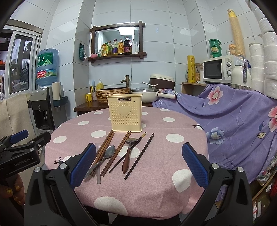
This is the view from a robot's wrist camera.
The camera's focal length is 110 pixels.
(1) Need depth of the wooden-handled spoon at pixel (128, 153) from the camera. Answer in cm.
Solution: I'd estimate 29.6cm.
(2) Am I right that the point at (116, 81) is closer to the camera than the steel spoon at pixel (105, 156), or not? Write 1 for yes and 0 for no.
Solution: 0
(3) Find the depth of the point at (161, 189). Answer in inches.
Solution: Somewhere near 7.0in.
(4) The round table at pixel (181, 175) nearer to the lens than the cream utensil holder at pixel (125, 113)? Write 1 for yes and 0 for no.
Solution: 1
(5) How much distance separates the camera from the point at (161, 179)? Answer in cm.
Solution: 20.7cm.
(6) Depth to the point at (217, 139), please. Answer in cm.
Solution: Around 51.2cm.
